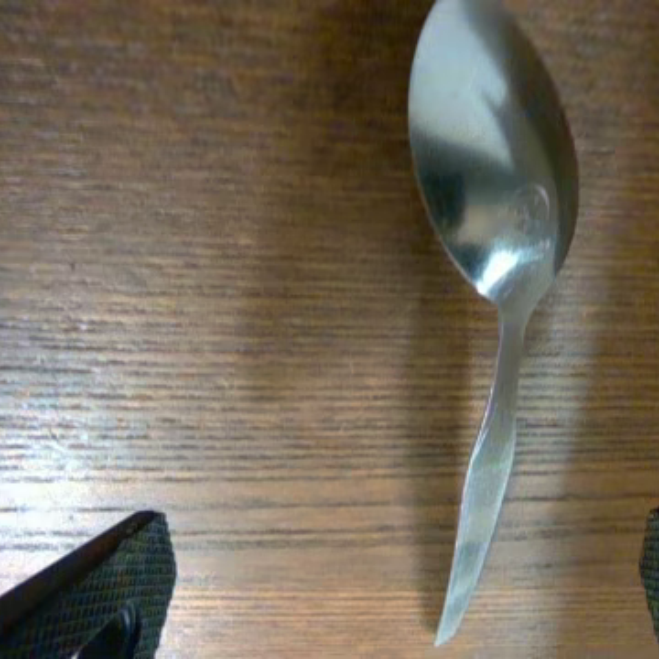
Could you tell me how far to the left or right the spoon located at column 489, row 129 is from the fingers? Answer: 12mm to the right.
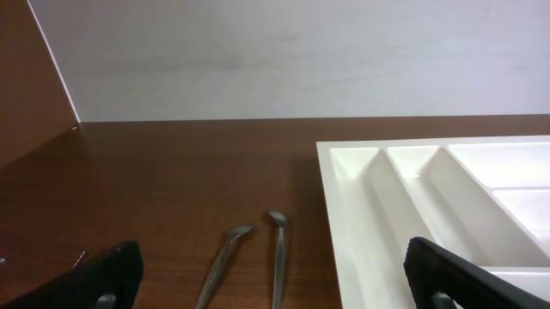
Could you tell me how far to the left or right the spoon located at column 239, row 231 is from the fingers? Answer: 44mm to the left.
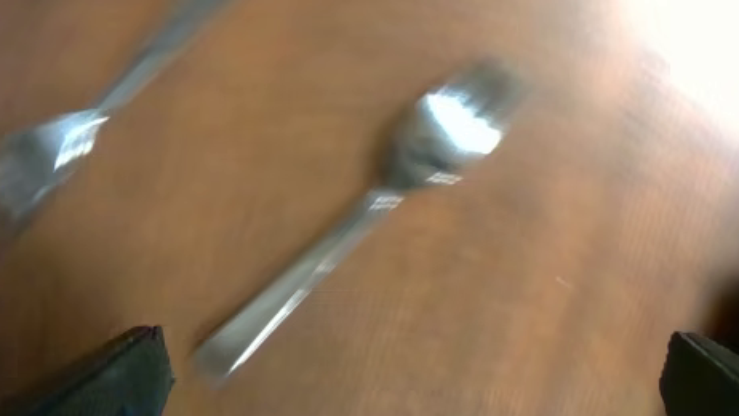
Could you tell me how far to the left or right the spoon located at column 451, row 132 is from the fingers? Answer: 17mm to the right.
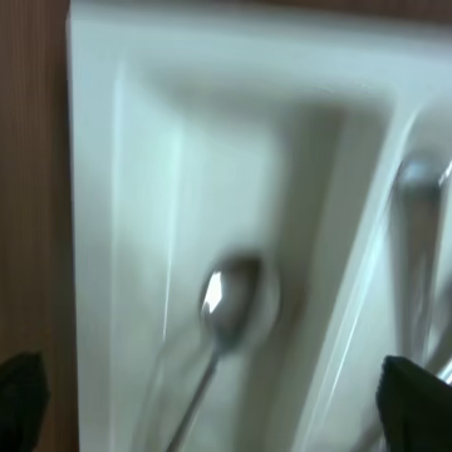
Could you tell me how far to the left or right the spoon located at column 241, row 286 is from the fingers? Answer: 17mm to the right.
